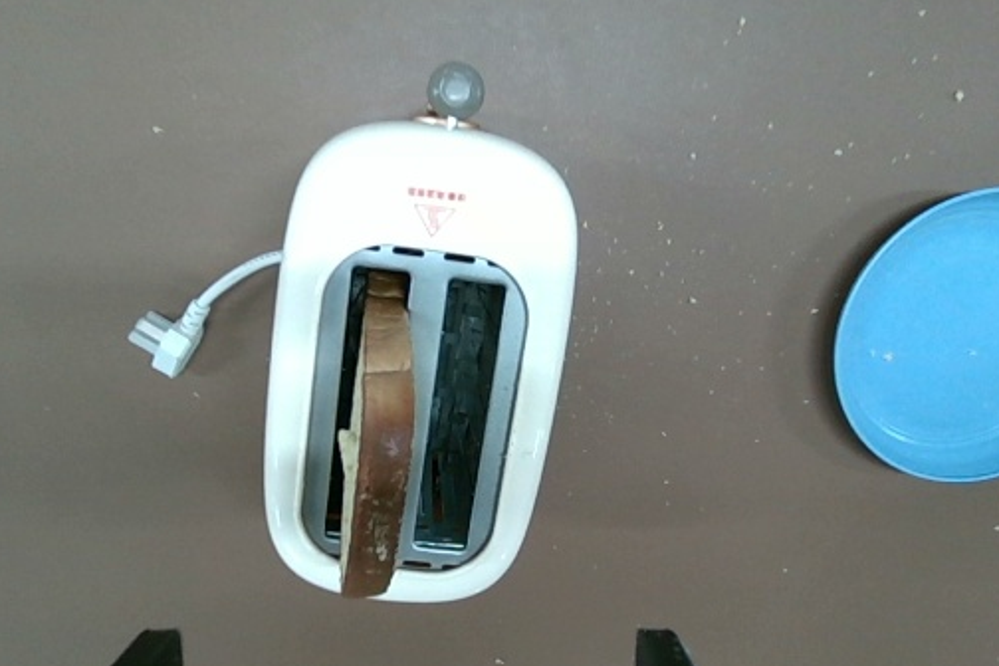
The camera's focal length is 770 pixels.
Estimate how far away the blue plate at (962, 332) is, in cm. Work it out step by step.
Physical size ≈ 19.3 cm
Edge pixels: (961, 197), (961, 480)
Apparent size = 480 - 197 = 283 px
Distance from the camera = focal length * physical size / apparent size = 770 * 19.3 / 283 = 52.5 cm
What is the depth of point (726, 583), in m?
0.56
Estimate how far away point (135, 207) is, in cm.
46.6
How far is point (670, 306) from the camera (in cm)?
50.3
